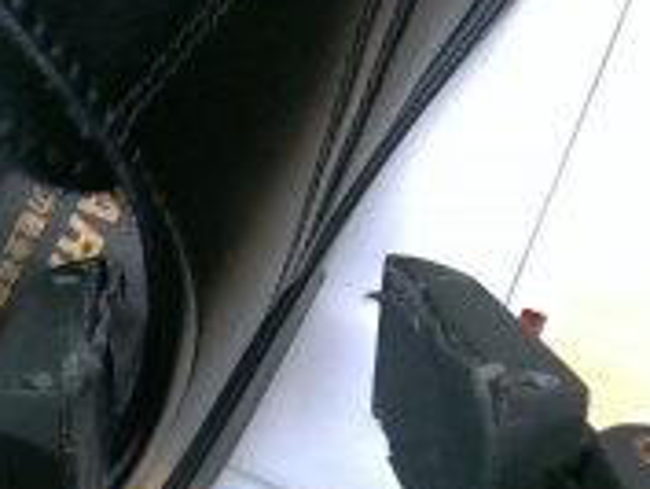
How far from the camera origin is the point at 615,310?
0.330 meters

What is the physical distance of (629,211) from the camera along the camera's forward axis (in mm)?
326

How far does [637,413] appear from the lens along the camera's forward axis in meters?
0.332

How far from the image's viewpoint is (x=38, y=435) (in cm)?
7.3

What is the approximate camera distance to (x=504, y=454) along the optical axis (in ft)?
0.265
